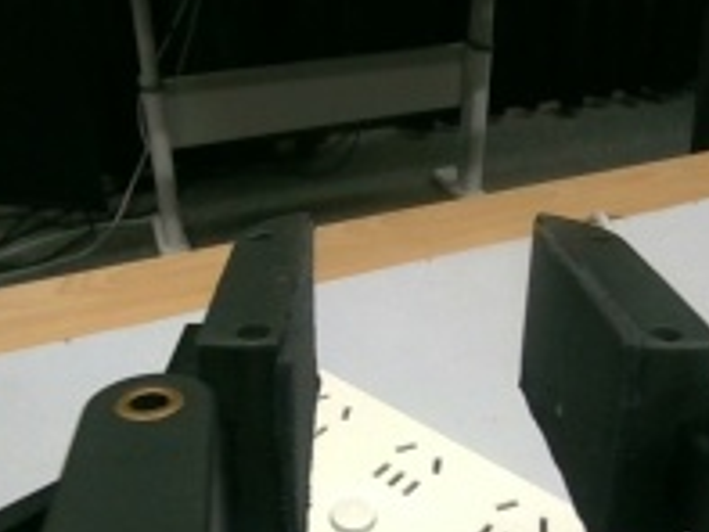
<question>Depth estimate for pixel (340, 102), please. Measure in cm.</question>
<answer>It's about 195.5 centimetres away.</answer>
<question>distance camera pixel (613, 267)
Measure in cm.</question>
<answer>Pixel (613, 267) sits about 10.0 centimetres away.</answer>
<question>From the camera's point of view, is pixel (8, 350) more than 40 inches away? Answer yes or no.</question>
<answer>No</answer>
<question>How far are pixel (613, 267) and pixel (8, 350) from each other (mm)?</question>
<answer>approx 387 millimetres</answer>
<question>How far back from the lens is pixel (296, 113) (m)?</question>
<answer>Roughly 1.934 metres from the viewpoint.</answer>
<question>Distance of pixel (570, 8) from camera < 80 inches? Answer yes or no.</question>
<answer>No</answer>
